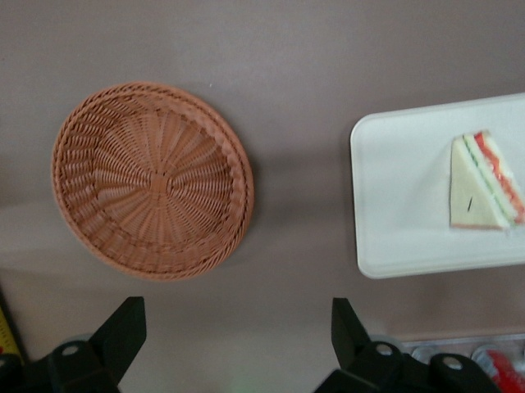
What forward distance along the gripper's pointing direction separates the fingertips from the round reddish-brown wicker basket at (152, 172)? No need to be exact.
0.33 m forward.
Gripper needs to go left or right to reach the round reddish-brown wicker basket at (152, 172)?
I'd say left.
